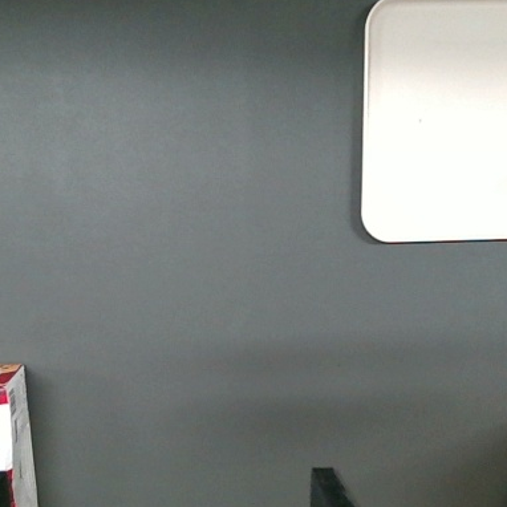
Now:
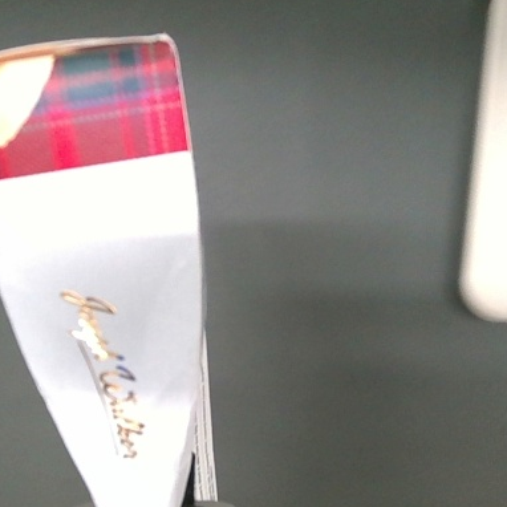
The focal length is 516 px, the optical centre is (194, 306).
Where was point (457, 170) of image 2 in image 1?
[350, 141]
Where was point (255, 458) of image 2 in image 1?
[222, 361]
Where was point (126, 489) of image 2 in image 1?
moved
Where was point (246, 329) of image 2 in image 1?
[210, 262]
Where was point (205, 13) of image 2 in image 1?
[171, 37]
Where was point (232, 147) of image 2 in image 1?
[195, 130]
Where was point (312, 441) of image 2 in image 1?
[263, 344]
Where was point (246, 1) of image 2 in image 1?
[199, 29]
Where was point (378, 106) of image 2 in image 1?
[294, 99]
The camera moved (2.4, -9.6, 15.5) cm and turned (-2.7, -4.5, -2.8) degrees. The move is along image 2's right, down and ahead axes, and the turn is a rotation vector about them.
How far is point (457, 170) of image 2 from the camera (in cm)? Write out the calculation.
Match in image 1: (350, 141)
Lens distortion: small
With the camera's turn undone = (350, 141) rotated by (2.7, 4.5, 2.8) degrees = (407, 118)
Shift in y = 118 − 170 = -52 px
Pixels from centre = 118 − 306 = -188 px
Depth = (focal length × move down − pixels from centre × move ahead) / shift = (516 × (-9.6) − (-188) × 15.5) / (-52) = (-4953.6 − (-2914)) / (-52) = -2039.6 / (-52) = 39.2 cm
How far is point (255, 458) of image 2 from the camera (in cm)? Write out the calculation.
Match in image 1: (222, 361)
Lens distortion: small
With the camera's turn undone = (222, 361) rotated by (2.7, 4.5, 2.8) degrees = (261, 339)
Shift in y = 339 − 458 = -119 px
Pixels from centre = 339 − 306 = 33 px
Depth = (focal length × move down − pixels from centre × move ahead) / shift = (516 × (-9.6) − 33 × 15.5) / (-119) = (-4953.6 − 511.5) / (-119) = -5465.1 / (-119) = 45.9 cm
